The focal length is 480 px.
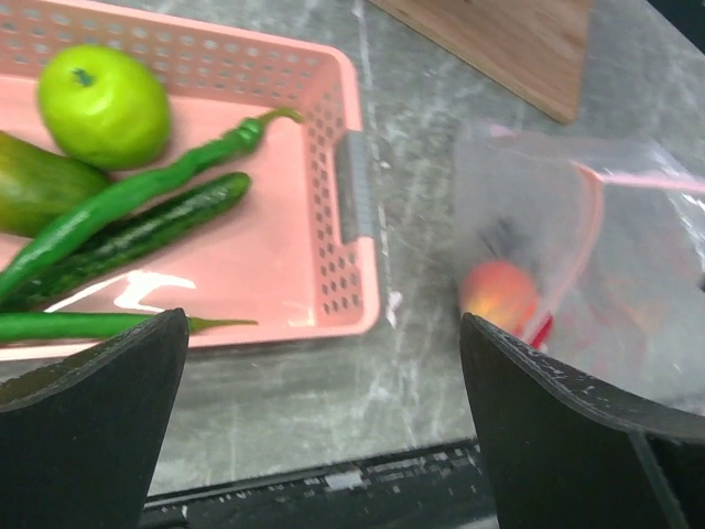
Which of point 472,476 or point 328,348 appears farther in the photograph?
point 472,476

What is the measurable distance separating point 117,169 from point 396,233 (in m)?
0.236

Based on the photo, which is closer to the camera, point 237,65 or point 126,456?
point 126,456

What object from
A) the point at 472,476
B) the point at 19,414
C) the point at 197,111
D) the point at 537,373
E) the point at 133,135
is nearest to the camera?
the point at 19,414

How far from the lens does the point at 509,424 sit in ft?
0.346

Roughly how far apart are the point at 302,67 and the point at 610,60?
19.18 inches

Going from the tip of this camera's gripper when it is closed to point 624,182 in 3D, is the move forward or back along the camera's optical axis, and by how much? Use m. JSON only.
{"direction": "forward", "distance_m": 0.038}

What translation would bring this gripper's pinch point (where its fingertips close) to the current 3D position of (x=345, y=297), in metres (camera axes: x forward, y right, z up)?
(0.192, 0.004, -0.005)

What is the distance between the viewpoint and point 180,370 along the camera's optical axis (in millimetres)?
143

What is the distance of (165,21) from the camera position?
29.9 centimetres

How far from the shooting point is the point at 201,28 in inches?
12.09

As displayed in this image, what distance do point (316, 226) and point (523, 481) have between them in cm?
30.3

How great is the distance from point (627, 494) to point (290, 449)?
32.8 cm

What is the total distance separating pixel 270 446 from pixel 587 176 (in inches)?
11.15

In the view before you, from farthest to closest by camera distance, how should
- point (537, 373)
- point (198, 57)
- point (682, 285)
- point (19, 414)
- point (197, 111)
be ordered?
point (197, 111) → point (198, 57) → point (682, 285) → point (537, 373) → point (19, 414)

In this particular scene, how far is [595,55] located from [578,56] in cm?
5.2

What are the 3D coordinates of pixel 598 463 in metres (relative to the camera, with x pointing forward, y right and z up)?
(0.069, 0.036, -0.029)

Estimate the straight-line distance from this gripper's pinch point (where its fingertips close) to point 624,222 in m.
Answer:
0.135

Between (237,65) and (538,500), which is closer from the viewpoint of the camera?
(538,500)

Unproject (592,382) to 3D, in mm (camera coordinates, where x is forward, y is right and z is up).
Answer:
(92, 46, -23)

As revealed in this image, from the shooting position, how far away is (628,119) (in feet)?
2.046

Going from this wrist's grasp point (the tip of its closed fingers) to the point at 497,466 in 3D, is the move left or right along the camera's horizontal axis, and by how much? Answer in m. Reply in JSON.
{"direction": "right", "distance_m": 0.044}

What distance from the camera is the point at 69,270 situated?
29.4 centimetres

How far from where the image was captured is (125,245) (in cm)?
31.1

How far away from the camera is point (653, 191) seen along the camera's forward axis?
0.624 feet

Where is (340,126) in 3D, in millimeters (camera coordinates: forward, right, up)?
(346, -9, 100)

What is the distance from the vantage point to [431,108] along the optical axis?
1.597ft
